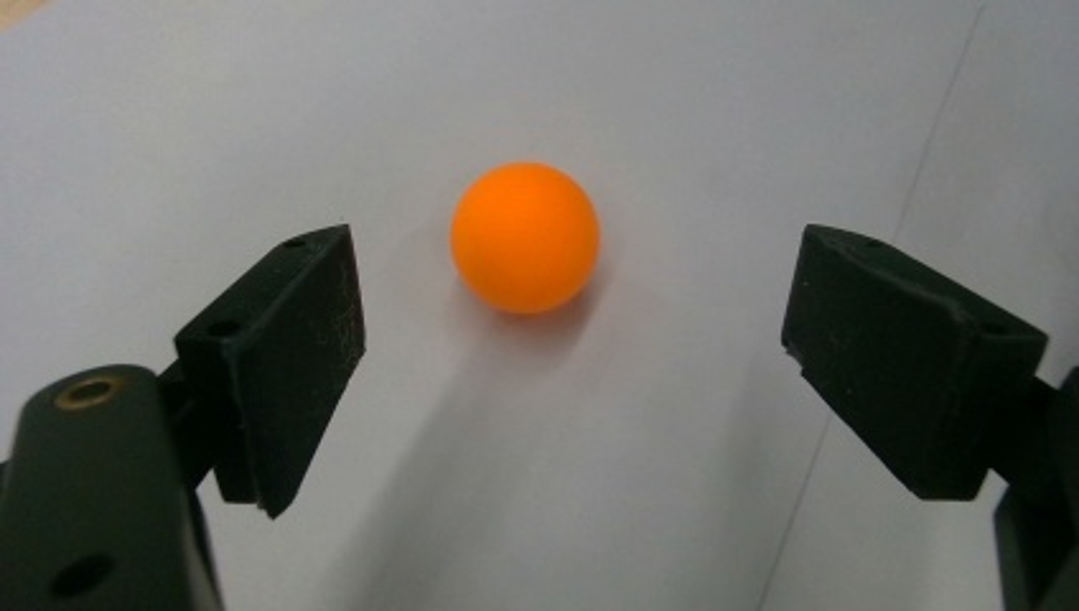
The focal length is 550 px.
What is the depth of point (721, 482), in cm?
14.6
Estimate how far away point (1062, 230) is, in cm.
19.4
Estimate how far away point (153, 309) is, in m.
0.153
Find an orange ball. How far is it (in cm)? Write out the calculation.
Location: (525, 222)
Endpoints: (451, 238), (599, 238)
Span in the image = 599 - 451 = 148 px
Actual span: about 3.7 cm
Depth = focal length * actual span / span in the image = 550 * 3.7 / 148 = 13.8 cm
